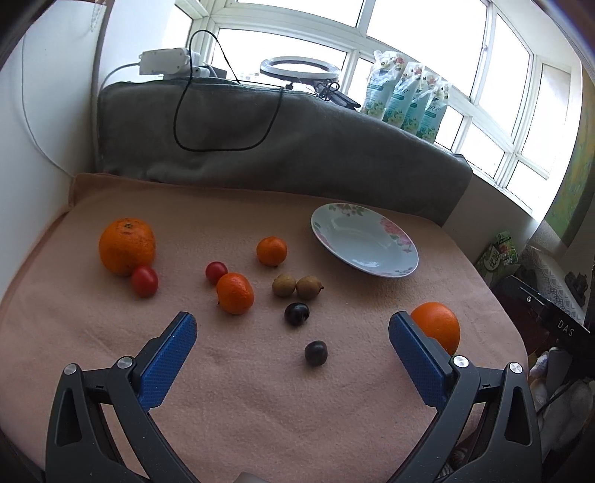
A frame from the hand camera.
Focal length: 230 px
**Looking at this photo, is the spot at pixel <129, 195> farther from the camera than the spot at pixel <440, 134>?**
no

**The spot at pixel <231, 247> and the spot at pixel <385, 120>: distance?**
0.534 metres or so.

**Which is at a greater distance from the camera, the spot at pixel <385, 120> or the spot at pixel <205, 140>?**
The spot at pixel <385, 120>.

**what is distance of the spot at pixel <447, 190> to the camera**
The depth is 0.450 metres.

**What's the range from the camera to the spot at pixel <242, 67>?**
Approximately 0.828 metres.

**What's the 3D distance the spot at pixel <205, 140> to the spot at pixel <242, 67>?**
0.866 metres or so.

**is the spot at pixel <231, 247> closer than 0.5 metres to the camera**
yes

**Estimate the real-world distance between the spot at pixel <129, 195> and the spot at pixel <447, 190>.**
Looks like 0.673 metres.

